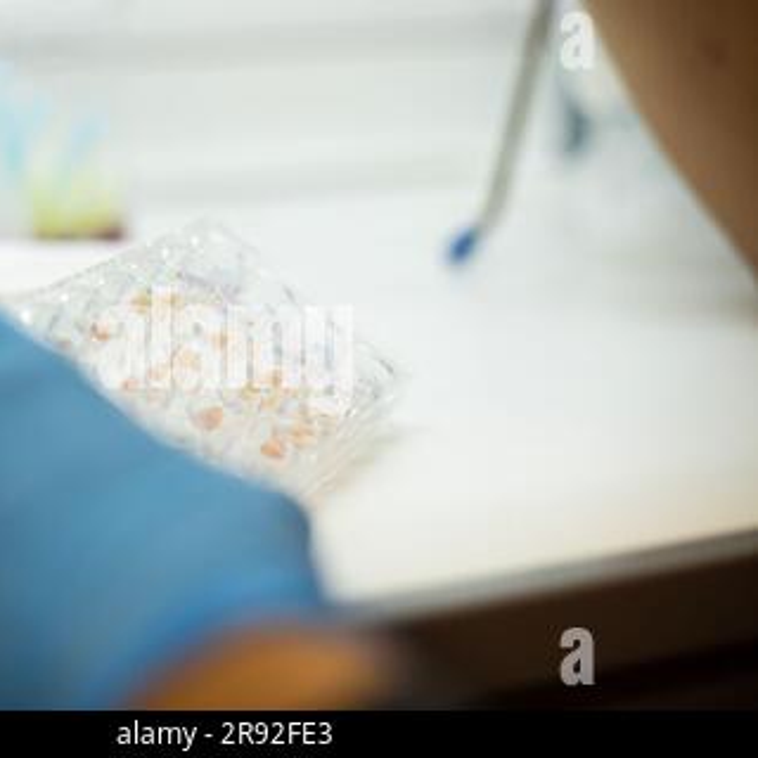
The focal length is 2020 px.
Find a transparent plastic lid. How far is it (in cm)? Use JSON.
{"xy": [221, 358], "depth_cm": 59.4}
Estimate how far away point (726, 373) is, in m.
0.68
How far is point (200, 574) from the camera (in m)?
0.42
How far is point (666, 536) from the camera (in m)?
0.55
